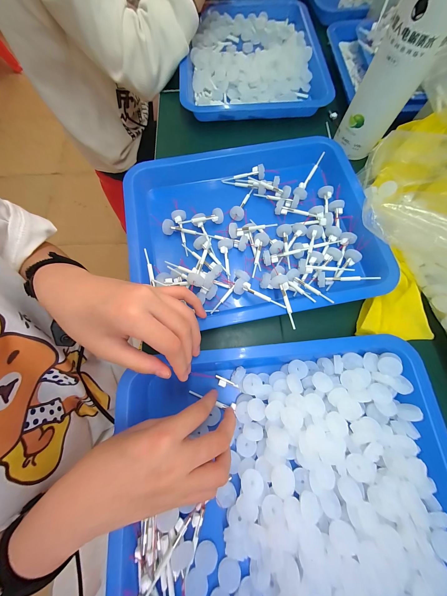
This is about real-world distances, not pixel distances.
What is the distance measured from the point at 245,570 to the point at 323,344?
22.9 cm

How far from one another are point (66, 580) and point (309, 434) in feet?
3.833

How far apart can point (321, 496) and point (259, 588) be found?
0.303 ft

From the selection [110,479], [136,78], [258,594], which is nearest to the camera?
[110,479]

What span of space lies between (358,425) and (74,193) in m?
1.660

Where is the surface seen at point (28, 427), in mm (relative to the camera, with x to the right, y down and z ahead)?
(-224, 150, 234)

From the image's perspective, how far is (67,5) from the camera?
1.003 ft

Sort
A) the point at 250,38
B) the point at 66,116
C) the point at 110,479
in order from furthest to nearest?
1. the point at 66,116
2. the point at 250,38
3. the point at 110,479

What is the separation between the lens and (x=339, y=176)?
308 mm

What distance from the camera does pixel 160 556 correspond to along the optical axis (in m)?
0.188

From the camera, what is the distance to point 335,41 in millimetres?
419

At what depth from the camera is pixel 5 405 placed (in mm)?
214

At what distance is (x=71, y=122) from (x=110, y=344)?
2.251 ft

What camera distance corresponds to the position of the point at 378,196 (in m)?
0.297

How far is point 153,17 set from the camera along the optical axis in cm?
33.3

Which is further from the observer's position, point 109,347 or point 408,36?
point 408,36

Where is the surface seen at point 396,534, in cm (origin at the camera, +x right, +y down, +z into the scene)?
(15.1, 20.7, 17.8)

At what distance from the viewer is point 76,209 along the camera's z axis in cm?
124.8

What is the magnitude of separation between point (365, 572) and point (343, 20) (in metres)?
0.840

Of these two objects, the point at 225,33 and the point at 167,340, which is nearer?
the point at 167,340

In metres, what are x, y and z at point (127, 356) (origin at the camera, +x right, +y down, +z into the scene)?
(-0.083, 0.050, 0.175)

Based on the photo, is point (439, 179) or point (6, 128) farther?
point (6, 128)

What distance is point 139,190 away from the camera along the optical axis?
1.020 feet
